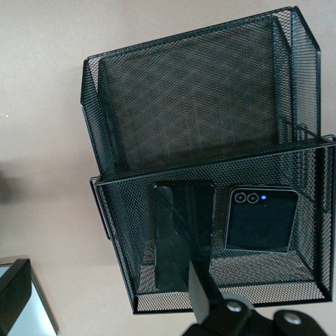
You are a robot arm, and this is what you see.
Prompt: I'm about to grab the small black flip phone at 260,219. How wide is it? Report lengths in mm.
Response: 72 millimeters.

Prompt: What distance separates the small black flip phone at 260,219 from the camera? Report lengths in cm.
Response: 30.2 centimeters.

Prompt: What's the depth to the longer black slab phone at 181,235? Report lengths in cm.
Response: 33.0 centimeters.

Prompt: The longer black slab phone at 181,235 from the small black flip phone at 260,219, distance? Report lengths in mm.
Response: 92 millimeters.

